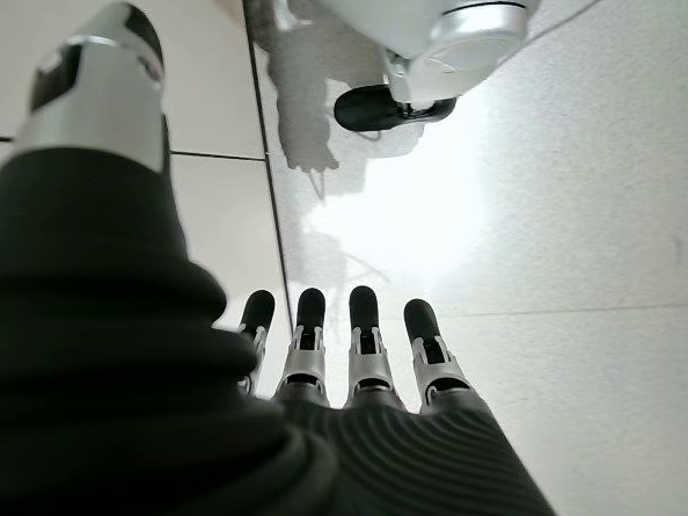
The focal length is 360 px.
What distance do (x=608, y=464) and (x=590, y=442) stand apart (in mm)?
48

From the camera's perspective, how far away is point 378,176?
0.58m

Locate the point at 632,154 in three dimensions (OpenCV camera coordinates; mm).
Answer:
(413, -151, 551)

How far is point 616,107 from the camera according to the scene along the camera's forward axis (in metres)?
0.54

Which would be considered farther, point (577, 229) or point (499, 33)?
point (577, 229)

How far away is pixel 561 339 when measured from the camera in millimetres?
616

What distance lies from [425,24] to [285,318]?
43.7 centimetres

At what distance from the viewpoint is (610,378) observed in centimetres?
62.5

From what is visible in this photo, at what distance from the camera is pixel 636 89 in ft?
1.75

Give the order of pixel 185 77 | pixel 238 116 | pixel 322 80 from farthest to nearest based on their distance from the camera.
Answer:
pixel 322 80, pixel 238 116, pixel 185 77

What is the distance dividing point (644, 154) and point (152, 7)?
2.122 ft

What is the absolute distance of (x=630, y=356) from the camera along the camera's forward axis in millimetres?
616

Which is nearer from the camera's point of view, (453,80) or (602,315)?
(453,80)

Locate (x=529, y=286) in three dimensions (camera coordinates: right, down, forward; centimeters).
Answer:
(28.9, 4.3, 60.1)

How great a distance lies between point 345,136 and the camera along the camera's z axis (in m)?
0.57

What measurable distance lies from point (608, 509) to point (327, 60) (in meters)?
0.86

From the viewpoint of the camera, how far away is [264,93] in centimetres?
56.6

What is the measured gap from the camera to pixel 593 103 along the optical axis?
21.25 inches

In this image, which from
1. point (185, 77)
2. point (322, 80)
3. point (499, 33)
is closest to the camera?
point (499, 33)

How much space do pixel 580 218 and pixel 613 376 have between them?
0.26m

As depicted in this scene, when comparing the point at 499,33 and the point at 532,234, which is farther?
the point at 532,234

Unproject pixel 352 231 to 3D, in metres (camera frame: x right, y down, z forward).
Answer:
(0.014, -0.045, 0.603)

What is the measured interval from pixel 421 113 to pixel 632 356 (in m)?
0.50
